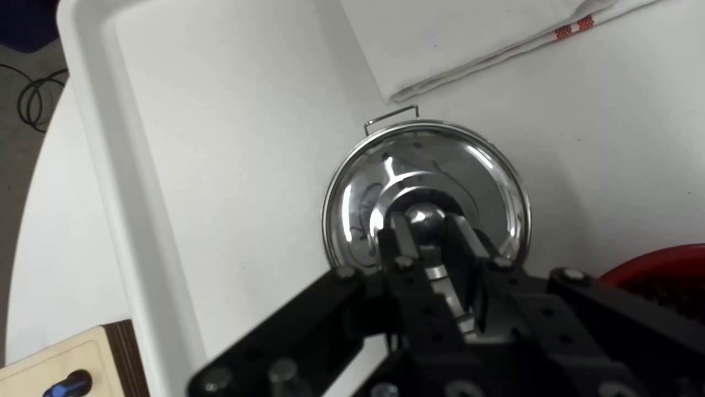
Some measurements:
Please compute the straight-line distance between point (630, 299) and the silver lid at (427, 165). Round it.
11 centimeters.
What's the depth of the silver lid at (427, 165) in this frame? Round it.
20 centimeters.
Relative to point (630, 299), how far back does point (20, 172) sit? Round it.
105 centimeters.
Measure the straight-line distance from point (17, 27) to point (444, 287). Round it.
145 centimeters.
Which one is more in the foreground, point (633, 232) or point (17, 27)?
Point (633, 232).
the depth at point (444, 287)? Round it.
18 centimeters.
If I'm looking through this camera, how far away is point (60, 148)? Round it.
30 centimeters.
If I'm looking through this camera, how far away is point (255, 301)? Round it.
26 centimeters.
